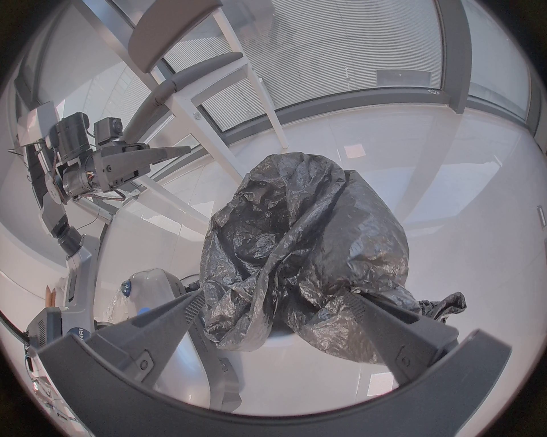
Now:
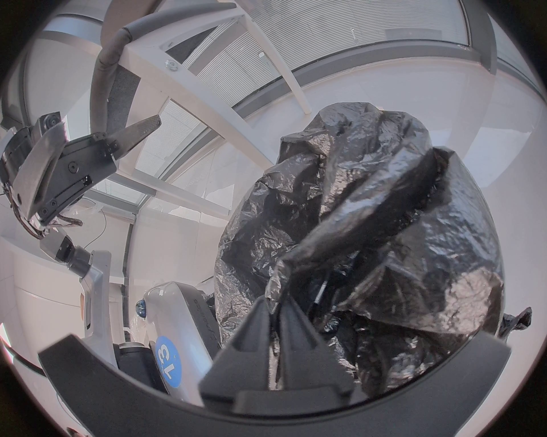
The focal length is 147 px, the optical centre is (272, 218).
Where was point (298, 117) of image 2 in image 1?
[277, 150]
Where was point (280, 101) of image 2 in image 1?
[265, 134]
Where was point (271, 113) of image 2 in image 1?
[256, 143]
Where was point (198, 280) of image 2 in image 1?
hidden
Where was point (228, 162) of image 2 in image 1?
[213, 179]
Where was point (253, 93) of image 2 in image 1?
[244, 122]
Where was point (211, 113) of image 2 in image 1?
[214, 148]
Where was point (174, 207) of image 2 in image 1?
[156, 213]
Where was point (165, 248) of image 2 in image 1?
[141, 250]
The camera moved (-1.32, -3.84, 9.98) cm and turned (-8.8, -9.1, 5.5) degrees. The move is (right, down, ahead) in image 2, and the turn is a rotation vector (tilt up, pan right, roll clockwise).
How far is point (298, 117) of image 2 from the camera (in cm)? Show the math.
Match in image 1: (277, 150)
Lens distortion: too large to triangulate
Depth ≈ 48.2 cm
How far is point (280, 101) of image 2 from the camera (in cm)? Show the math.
Match in image 1: (265, 134)
Lens distortion: too large to triangulate
Depth ≈ 56.8 cm
